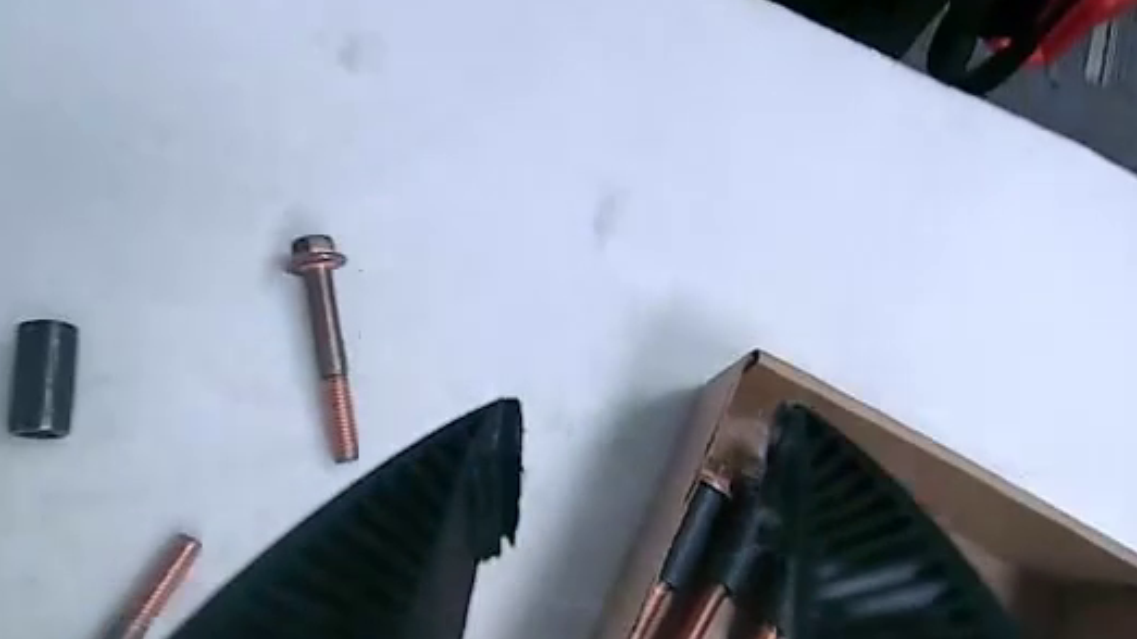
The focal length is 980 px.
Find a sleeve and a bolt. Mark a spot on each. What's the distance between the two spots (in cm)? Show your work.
Sleeve: at (42, 377), depth ≈ 28.8 cm
Bolt: at (325, 342), depth ≈ 31.4 cm
Gap in the image plane ≈ 7.6 cm
Depth gap = 31.4 - 28.8 = 2.6 cm
Distance = √(gap in the image plane² + depth gap²) = √(7.6² + 2.6²) = 8.0 cm
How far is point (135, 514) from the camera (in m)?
0.296
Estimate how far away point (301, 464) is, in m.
0.310
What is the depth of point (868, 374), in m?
0.363
